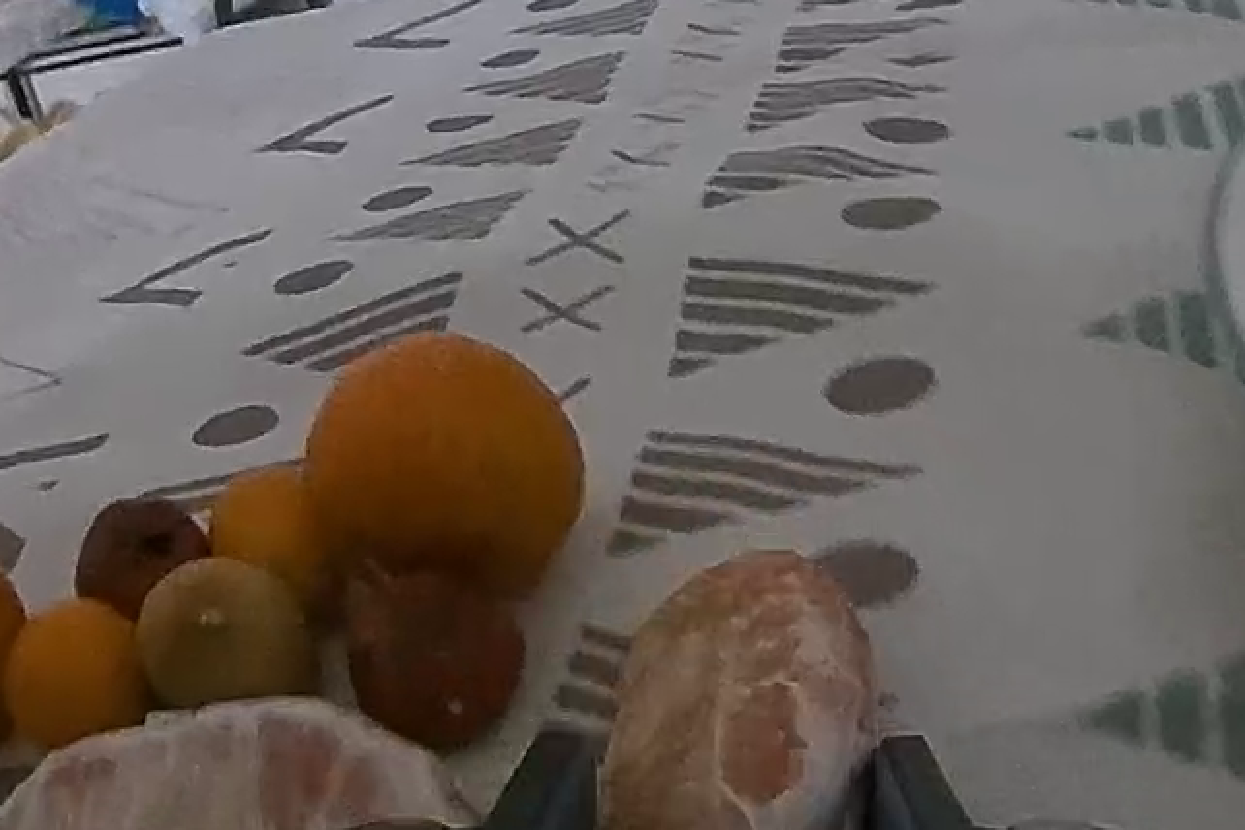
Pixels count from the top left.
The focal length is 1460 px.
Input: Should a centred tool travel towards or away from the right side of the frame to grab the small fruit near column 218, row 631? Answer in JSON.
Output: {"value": "away from"}
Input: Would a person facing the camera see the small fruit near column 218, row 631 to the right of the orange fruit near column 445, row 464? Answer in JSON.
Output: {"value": "yes"}
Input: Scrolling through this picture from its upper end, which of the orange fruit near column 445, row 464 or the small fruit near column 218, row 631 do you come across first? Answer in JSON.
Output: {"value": "the orange fruit"}
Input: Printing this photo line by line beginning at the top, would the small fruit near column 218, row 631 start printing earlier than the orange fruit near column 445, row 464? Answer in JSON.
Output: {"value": "no"}
